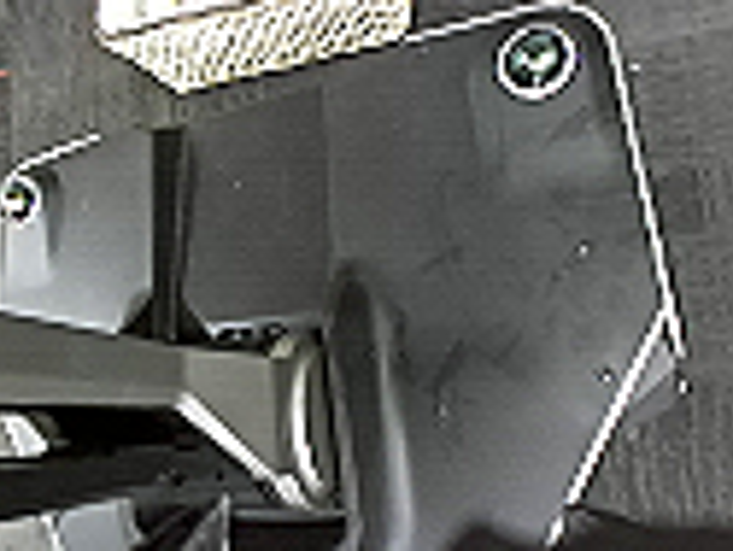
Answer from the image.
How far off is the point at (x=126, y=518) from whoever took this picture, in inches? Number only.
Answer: 17.0
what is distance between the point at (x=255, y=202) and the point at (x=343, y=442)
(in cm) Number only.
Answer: 25.0
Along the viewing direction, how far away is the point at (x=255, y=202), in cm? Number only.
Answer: 50.3
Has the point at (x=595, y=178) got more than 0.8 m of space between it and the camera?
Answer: no
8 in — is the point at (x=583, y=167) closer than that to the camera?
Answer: no
